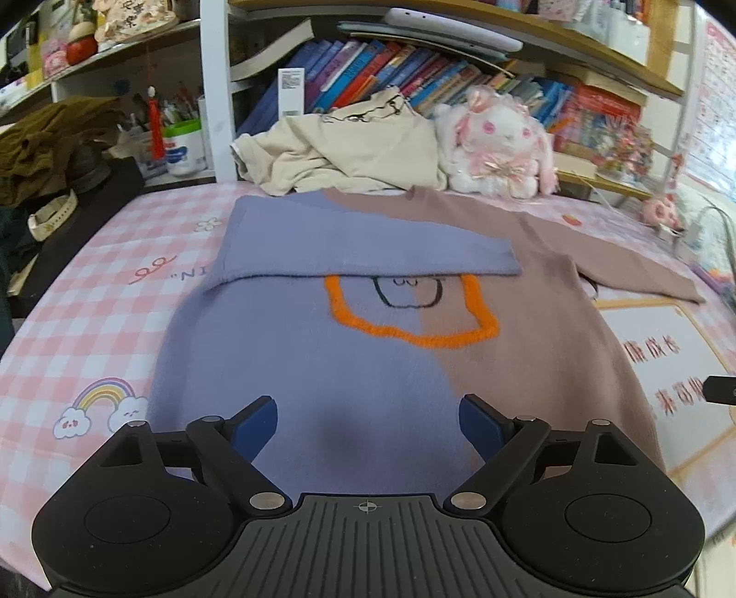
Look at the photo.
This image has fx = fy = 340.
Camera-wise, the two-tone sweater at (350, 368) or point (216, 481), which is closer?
Point (216, 481).
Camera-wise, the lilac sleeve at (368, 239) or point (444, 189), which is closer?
The lilac sleeve at (368, 239).
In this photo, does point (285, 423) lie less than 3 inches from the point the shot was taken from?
No.
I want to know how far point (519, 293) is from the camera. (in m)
0.306 meters.
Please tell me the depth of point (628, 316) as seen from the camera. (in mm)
305 millimeters.
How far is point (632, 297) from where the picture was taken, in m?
0.332 meters.
